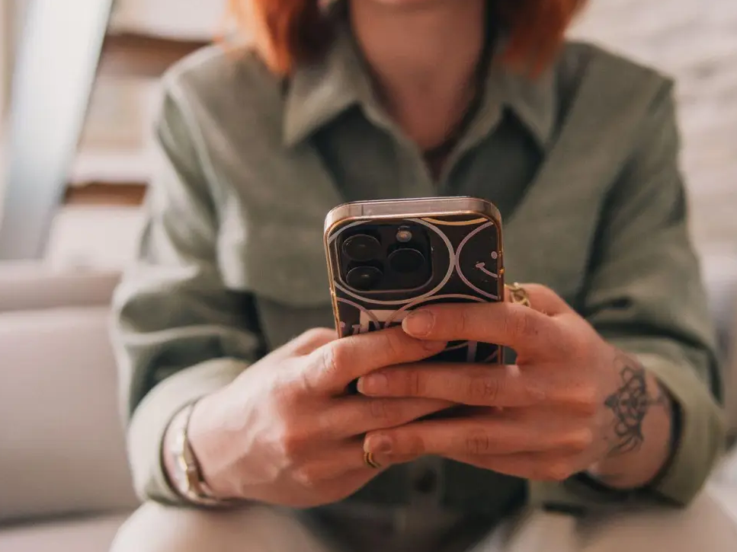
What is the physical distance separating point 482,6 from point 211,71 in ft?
0.95

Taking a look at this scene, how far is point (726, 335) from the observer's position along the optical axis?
1.31 metres

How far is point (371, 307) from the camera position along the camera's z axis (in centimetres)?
52

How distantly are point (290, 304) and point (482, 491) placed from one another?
242 mm

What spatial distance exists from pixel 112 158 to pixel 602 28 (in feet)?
6.84

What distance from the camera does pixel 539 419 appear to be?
59 centimetres

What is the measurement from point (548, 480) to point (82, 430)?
0.64 meters

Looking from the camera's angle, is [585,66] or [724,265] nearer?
[585,66]

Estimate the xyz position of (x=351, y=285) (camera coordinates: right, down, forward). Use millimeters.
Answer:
(-9, 5, 510)

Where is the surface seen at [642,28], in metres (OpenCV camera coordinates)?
(0.66, -0.60, 2.09)

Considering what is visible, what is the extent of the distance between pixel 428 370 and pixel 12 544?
66 centimetres

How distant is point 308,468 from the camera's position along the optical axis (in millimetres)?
604

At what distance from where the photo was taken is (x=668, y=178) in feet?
2.76

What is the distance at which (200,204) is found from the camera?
85cm

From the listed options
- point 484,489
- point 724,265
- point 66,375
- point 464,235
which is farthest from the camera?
point 724,265

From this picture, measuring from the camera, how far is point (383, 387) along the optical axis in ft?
1.82

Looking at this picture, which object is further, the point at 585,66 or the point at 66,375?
the point at 66,375

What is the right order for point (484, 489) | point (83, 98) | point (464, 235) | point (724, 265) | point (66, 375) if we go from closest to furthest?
point (464, 235) → point (484, 489) → point (66, 375) → point (724, 265) → point (83, 98)

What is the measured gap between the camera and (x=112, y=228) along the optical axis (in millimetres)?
3621

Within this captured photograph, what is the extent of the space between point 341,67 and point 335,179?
11cm

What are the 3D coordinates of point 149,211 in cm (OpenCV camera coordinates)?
(-21, -6, 90)

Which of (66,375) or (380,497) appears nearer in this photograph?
(380,497)

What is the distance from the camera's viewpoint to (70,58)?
1632 millimetres
